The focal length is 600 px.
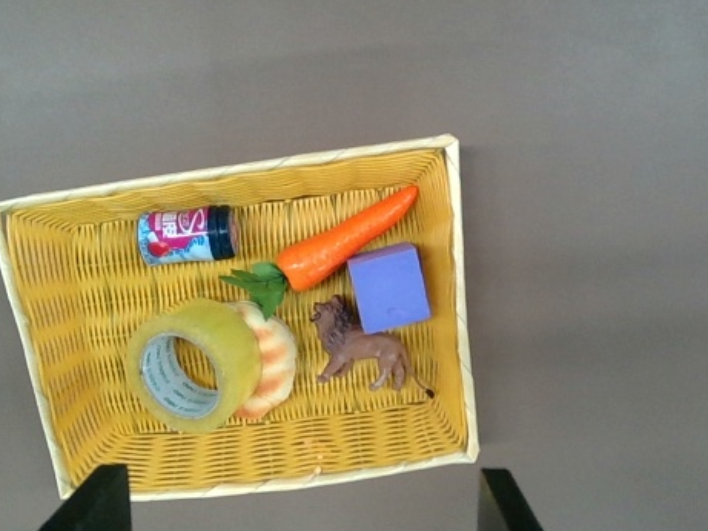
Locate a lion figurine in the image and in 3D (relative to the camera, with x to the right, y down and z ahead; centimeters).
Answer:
(360, 349), at (0.5, 7.7, 54.7)

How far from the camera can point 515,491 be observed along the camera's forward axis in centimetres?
13.4

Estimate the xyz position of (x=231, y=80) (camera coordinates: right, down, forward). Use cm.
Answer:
(-11.0, -16.5, 52.9)

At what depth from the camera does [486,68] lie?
532 mm

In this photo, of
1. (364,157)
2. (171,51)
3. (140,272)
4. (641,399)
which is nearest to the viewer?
(364,157)

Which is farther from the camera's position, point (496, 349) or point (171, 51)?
point (496, 349)

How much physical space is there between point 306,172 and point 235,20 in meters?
0.154

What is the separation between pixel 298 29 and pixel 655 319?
435mm

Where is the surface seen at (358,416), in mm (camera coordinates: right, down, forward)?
(4, 149, 585)

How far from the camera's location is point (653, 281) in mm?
573

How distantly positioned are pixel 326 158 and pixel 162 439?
1.087ft

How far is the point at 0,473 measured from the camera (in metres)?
0.597

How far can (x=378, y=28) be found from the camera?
52.3 cm

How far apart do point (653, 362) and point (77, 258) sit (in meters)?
0.567

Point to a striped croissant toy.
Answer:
(272, 364)

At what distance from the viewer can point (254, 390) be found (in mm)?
536

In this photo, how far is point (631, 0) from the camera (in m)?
0.523

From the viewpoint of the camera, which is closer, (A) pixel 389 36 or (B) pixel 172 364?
(A) pixel 389 36

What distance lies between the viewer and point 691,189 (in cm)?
55.6
